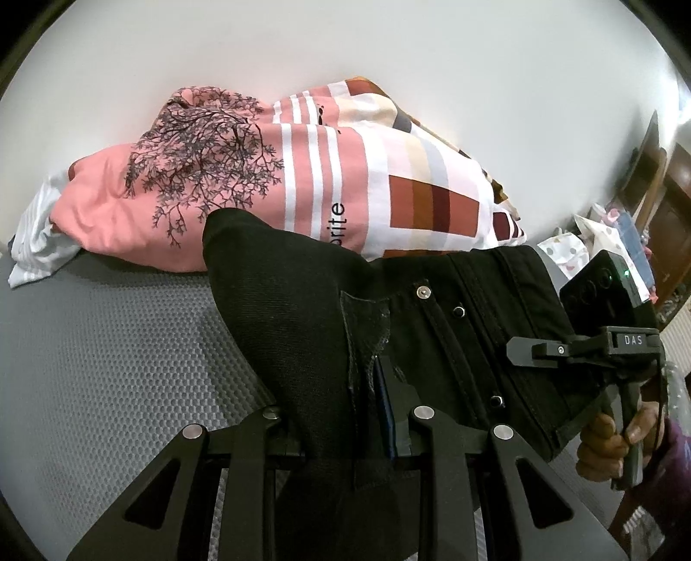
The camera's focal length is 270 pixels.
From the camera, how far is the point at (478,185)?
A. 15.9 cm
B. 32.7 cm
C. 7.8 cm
B
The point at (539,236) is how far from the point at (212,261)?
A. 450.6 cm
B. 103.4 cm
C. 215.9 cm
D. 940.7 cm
B
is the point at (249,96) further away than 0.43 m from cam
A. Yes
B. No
B
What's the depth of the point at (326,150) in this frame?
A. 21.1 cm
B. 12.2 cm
A
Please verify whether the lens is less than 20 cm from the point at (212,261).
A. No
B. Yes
B
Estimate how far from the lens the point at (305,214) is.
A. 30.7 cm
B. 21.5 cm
B
